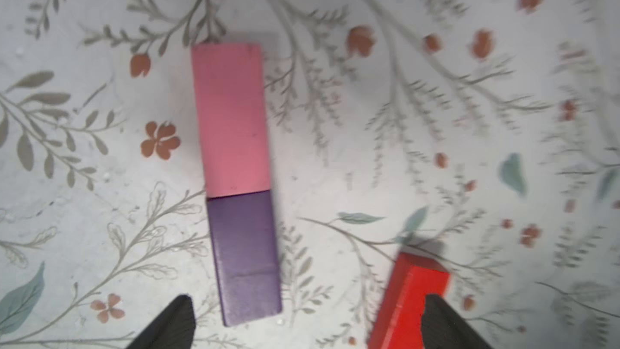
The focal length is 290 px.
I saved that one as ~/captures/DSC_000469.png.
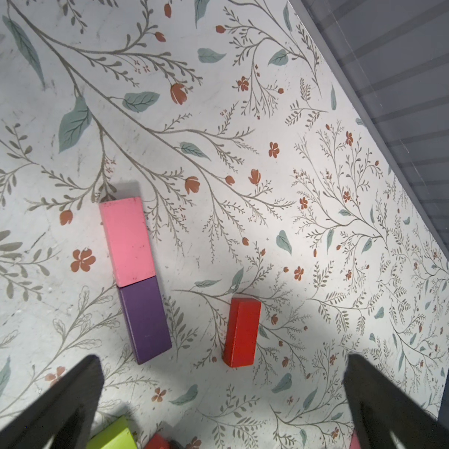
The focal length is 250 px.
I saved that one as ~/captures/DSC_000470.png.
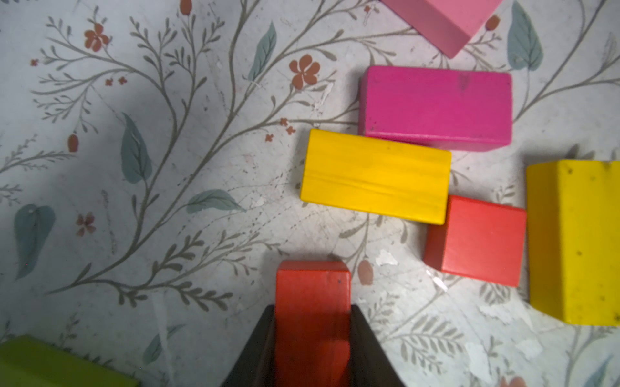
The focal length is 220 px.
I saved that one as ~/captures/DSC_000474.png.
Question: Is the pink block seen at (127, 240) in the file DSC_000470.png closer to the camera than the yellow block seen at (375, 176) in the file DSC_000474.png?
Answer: No

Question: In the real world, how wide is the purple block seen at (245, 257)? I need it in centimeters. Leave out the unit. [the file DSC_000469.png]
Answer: 2.9

